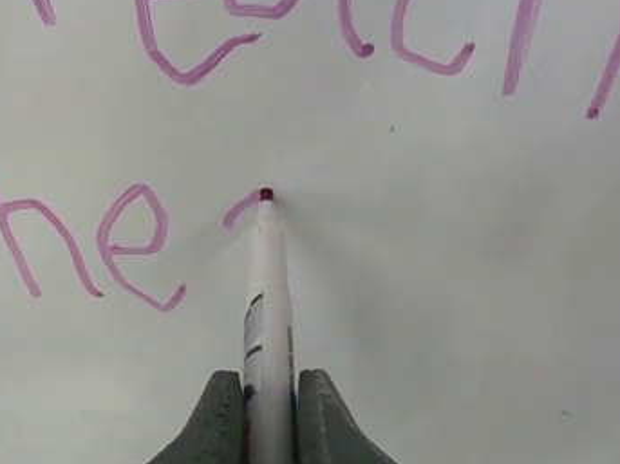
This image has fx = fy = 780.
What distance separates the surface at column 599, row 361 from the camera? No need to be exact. It's about 0.22 meters away.
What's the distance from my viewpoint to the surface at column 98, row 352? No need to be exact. 0.23 meters from the camera.
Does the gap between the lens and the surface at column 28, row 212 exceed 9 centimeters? Yes
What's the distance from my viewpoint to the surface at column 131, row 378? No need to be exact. Maybe 0.23 meters.
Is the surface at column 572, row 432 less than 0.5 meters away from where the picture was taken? Yes
